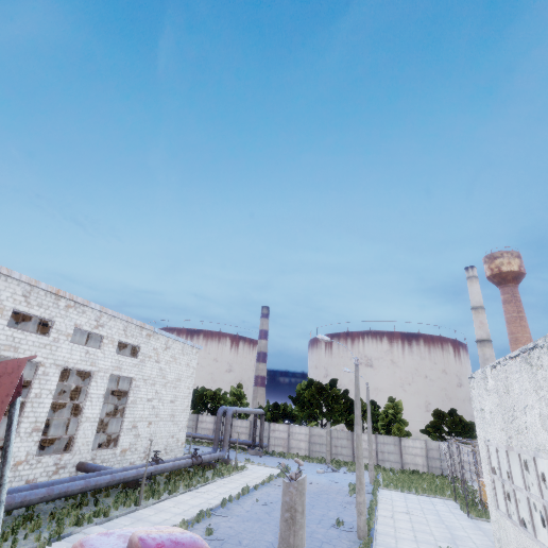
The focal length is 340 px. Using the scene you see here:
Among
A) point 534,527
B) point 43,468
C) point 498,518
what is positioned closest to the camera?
point 534,527

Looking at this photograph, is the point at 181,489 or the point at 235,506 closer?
the point at 235,506

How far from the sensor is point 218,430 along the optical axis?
3573cm

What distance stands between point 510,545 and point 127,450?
24.9 meters

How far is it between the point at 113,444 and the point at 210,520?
41.6 ft

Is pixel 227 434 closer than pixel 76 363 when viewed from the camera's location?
No

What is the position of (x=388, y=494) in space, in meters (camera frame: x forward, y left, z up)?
(30.37, -9.34, -18.29)

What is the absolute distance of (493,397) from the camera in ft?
46.4

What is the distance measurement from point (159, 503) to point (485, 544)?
18188 millimetres

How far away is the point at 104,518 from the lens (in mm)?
17031

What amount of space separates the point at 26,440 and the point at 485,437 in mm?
23654

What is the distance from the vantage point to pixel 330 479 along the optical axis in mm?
34172

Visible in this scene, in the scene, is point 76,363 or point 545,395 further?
point 76,363

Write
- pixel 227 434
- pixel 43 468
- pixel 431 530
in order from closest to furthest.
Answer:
pixel 43 468 → pixel 431 530 → pixel 227 434

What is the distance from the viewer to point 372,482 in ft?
111

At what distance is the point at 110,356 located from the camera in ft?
84.4

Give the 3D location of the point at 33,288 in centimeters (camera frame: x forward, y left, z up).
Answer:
(1963, 1453, -84)

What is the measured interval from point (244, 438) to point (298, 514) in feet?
163

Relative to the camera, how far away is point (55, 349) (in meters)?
21.1

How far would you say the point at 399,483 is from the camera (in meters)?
34.2

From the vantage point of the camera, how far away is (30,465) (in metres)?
19.5

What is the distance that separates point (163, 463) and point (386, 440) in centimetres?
3114

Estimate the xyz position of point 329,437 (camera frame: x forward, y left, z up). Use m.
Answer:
(44.20, -6.65, -20.09)
